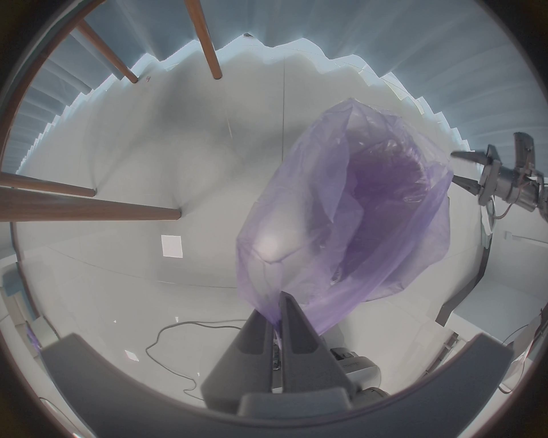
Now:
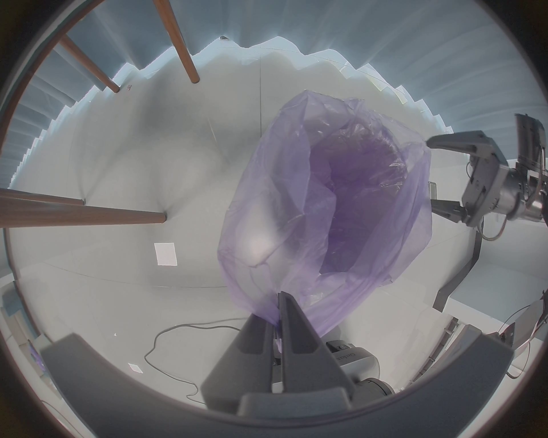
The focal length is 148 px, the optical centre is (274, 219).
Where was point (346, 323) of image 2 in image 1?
[349, 330]
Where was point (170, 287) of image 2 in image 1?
[179, 284]
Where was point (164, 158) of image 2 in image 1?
[181, 154]
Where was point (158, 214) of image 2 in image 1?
[173, 210]
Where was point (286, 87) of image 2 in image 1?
[309, 91]
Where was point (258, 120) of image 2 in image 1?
[280, 122]
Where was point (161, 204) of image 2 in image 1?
[177, 200]
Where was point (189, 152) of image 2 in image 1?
[208, 150]
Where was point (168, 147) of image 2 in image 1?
[186, 143]
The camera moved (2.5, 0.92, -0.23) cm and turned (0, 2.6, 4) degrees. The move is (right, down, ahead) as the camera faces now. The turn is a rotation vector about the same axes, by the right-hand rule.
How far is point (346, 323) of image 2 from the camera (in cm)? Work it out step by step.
Same point in image 1: (349, 330)
Lens distortion: too large to triangulate
Depth ≈ 46.4 cm
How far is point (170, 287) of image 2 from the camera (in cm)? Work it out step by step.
Same point in image 1: (179, 284)
Lens distortion: too large to triangulate
Depth ≈ 35.7 cm
